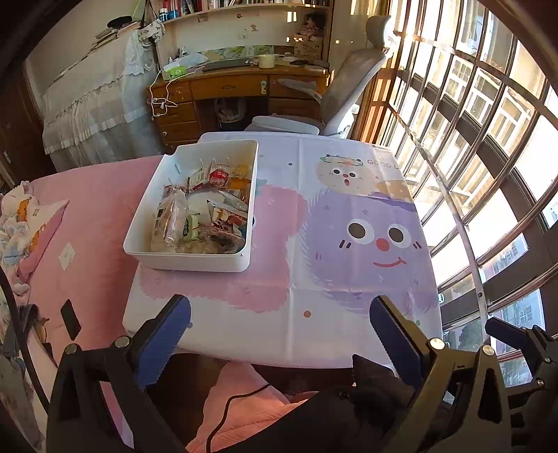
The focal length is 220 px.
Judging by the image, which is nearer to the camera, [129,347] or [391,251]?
[129,347]

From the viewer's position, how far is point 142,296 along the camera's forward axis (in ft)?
1.20

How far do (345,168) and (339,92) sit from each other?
441 mm

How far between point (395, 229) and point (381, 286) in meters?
0.15

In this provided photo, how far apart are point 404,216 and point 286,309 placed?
0.37m

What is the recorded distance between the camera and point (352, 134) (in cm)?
106.5

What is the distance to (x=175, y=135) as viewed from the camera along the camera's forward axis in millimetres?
1335

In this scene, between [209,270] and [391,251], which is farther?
[391,251]

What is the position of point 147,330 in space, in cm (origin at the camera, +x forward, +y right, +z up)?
(7.4, -5.6, -4.1)

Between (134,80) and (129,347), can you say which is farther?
(134,80)

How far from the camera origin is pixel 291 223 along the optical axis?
0.46 m

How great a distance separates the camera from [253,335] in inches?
13.25

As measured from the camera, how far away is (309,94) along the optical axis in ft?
3.32

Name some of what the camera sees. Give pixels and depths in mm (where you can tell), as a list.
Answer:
- white rectangular bin [241, 194]: 472 mm
- pink bed [91, 223]
- wooden desk [237, 87]: 1036 mm
- grey office chair [348, 83]: 632 mm

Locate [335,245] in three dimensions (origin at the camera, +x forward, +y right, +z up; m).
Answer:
(0.430, 0.118, -0.019)

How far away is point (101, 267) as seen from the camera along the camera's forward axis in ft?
1.72

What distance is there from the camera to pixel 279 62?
1.05 metres

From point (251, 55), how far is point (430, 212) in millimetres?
1622
